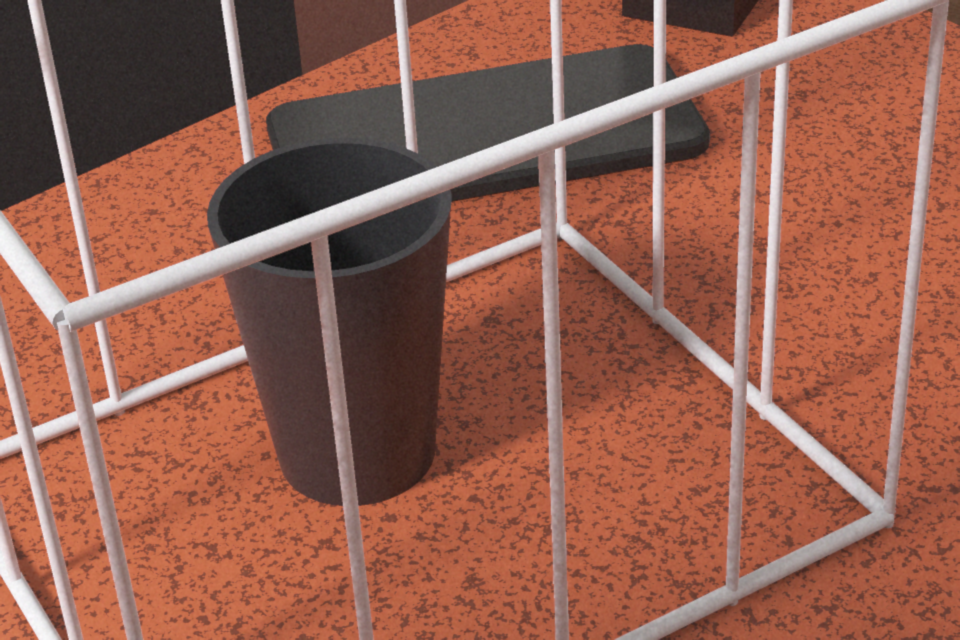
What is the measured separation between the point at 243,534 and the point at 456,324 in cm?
11.4

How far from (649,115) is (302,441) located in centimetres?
22.6

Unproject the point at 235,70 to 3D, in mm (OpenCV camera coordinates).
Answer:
(-72, -73, 598)

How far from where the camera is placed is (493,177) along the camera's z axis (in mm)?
724

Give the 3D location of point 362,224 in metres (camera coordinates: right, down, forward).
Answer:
(-0.035, -0.028, 0.604)

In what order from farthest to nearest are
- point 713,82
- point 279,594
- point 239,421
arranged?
1. point 239,421
2. point 279,594
3. point 713,82

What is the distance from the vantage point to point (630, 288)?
0.672 metres

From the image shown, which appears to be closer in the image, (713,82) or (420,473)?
(713,82)

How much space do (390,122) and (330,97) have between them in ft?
0.099

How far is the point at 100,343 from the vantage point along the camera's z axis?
625mm

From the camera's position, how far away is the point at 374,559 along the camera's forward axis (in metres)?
0.586

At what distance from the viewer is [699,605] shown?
0.558 meters

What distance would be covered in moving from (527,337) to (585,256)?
0.143ft

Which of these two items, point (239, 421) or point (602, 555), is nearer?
point (602, 555)

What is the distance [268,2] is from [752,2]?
0.479 m

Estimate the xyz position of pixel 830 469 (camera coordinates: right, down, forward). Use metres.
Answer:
(0.103, 0.044, 0.600)

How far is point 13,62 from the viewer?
3.713 ft

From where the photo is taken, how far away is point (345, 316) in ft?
1.804

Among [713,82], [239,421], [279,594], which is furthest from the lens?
[239,421]

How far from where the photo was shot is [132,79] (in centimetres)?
119.1

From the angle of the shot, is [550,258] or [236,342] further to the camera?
[236,342]

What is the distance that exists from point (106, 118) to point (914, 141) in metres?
0.588

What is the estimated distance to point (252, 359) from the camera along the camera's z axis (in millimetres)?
580
